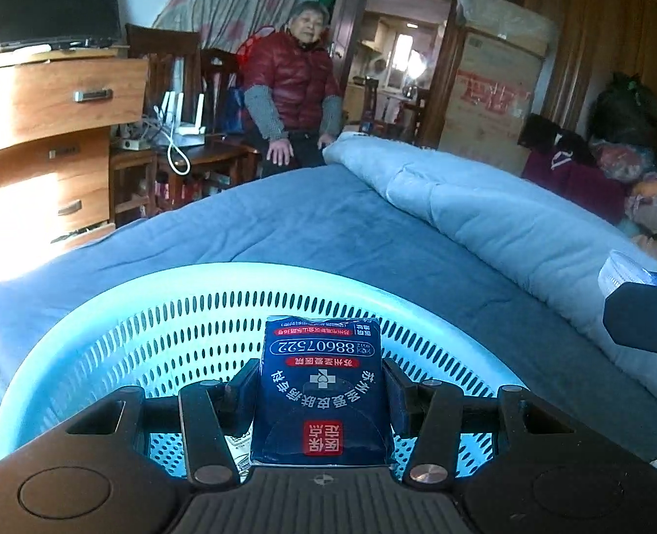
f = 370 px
The picture puts the spot at (235, 123) at a depth of 1.839 m.
Comparing the spot at (412, 417) with the spot at (622, 412), the nearer to the camera is the spot at (412, 417).
Seen from the camera, the spot at (176, 198) lies at a depth of 1.376 m.
The spot at (342, 220) appears at a camera distance of 0.816 m.
The spot at (147, 134) appears at a camera distance of 1.194 m.
The distance from the camera to the spot at (112, 11) is 0.951 m.
Taking depth into account, the spot at (412, 417) and the spot at (235, 123) are 1.996 m apart.
